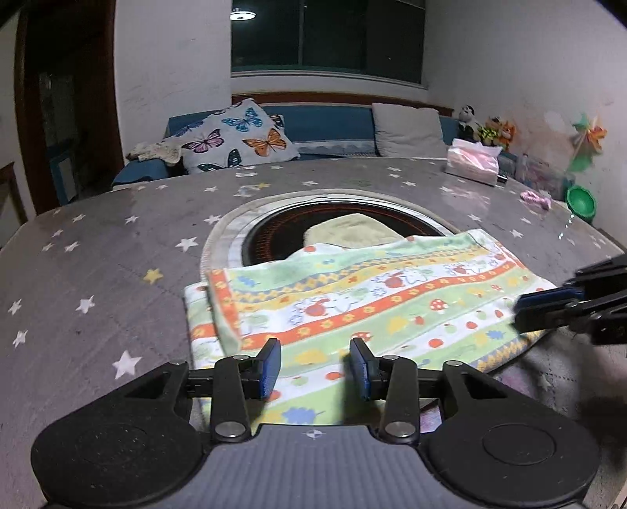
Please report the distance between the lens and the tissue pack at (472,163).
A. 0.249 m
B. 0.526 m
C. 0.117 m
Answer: B.
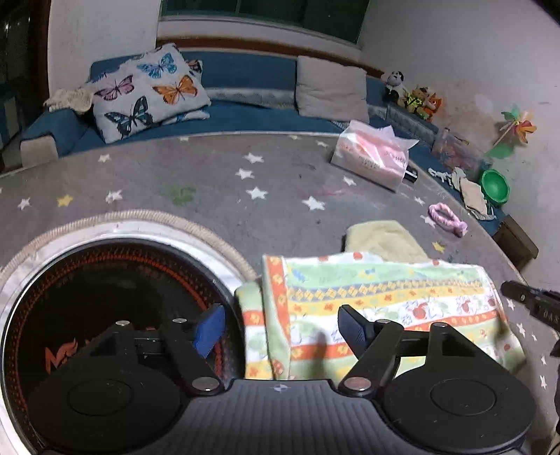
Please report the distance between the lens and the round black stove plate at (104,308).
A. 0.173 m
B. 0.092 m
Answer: A.
